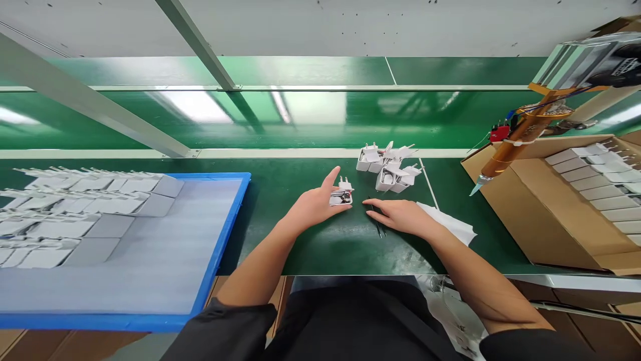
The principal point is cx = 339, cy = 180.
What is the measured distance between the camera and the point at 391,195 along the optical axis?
1.383 feet

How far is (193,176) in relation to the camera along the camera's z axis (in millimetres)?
393

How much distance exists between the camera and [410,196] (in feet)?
1.421

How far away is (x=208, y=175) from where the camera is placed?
15.44 inches

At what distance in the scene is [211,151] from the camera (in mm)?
468

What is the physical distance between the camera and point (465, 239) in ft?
1.090

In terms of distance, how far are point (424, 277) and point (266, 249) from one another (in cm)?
98.0

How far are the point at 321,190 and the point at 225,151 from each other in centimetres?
37.2

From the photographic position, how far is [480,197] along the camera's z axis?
0.393 metres

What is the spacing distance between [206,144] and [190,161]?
0.274 ft

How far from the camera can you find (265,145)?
0.481 m

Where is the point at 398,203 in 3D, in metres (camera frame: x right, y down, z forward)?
(0.112, 0.059, 0.308)

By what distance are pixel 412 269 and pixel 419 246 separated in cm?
5.7

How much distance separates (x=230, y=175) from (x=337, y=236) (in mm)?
312

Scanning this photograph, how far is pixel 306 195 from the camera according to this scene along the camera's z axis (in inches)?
11.14

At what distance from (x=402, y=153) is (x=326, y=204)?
231 mm

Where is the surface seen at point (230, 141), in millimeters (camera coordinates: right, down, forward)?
(-336, -155, 504)

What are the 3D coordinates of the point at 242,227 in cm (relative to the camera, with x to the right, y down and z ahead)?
(-21.3, 14.1, 35.8)
